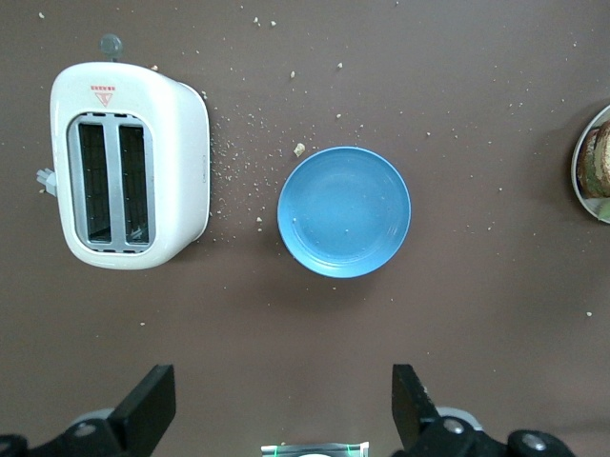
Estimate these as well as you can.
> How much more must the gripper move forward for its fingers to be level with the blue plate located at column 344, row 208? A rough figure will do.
Moving straight along its axis, the tool tip reaches the level of the blue plate after 40 centimeters.
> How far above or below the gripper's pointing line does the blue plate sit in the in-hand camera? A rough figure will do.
In the gripper's frame, the blue plate sits relative to its pointing line, up or down, at 6 centimeters up.
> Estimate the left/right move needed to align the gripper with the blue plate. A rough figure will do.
Lining my fingers up with the blue plate takes a sideways move of 6 centimeters right.
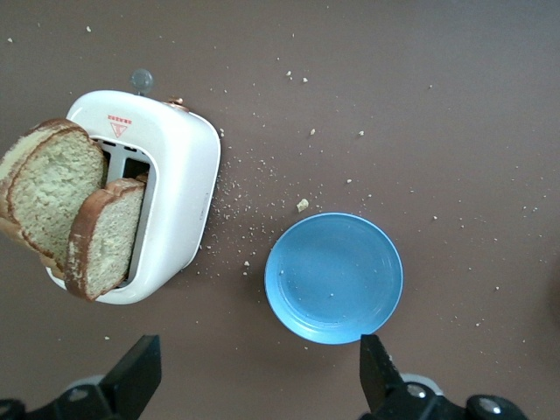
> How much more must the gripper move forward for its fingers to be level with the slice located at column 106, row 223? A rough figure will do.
Moving straight along its axis, the tool tip reaches the level of the slice located at column 106, row 223 after 13 centimeters.
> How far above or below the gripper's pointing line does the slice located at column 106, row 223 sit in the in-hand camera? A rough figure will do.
In the gripper's frame, the slice located at column 106, row 223 sits relative to its pointing line, up or down, at 4 centimeters up.
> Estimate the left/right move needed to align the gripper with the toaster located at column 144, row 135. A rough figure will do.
Lining my fingers up with the toaster takes a sideways move of 12 centimeters left.
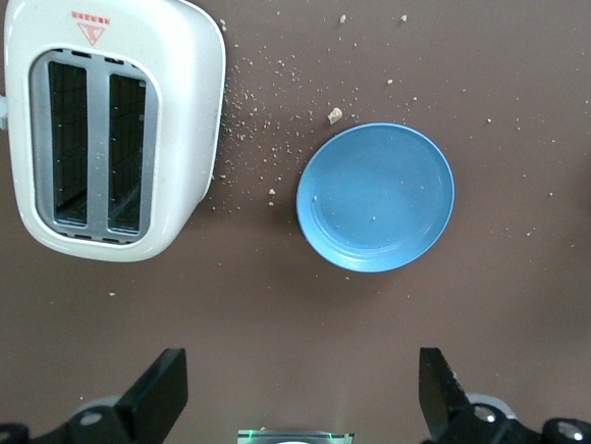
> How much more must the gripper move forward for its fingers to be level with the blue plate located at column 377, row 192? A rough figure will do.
Moving straight along its axis, the tool tip reaches the level of the blue plate after 34 centimeters.
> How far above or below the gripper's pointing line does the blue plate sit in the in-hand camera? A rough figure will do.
In the gripper's frame, the blue plate sits relative to its pointing line, up or down, at 5 centimeters up.
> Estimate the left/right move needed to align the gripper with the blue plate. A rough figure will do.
Lining my fingers up with the blue plate takes a sideways move of 7 centimeters right.
